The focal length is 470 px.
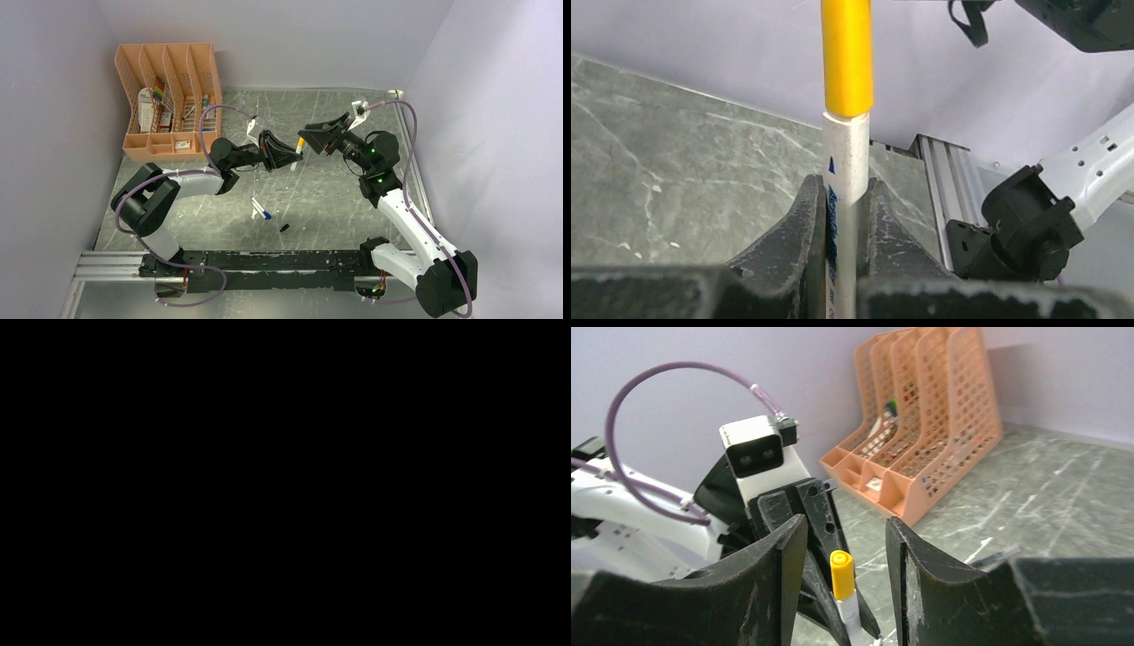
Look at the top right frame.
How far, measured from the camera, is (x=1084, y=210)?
40.8 centimetres

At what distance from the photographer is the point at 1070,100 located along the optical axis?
2.303ft

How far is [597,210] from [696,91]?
302 mm

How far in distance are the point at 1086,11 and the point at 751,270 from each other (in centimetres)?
24.2

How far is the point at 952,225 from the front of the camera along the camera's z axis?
1.898 feet

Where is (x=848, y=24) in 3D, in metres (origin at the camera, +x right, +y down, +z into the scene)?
(-0.001, -0.032, 0.108)

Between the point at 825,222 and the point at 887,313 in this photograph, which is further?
the point at 825,222

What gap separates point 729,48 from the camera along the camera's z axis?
2.175 feet

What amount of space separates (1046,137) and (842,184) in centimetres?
69.8

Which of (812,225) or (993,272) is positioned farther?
(993,272)

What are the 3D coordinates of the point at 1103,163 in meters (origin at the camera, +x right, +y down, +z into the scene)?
(0.224, 0.004, 0.406)

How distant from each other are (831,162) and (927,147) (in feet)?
2.02

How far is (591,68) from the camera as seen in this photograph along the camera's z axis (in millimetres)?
604

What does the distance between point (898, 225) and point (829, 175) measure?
0.096 feet

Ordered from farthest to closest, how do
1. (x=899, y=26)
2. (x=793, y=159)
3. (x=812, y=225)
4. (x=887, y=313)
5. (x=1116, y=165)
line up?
(x=899, y=26), (x=793, y=159), (x=1116, y=165), (x=812, y=225), (x=887, y=313)

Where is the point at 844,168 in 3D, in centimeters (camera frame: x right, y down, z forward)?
(-0.2, 0.2, 12.2)

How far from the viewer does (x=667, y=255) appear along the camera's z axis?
42.6cm

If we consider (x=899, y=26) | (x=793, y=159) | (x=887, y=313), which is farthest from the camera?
(x=899, y=26)

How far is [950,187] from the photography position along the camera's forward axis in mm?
662

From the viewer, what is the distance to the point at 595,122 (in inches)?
20.80

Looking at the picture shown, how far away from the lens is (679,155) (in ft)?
1.75

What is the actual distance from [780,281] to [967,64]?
64.2 centimetres

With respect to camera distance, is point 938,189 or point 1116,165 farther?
point 938,189
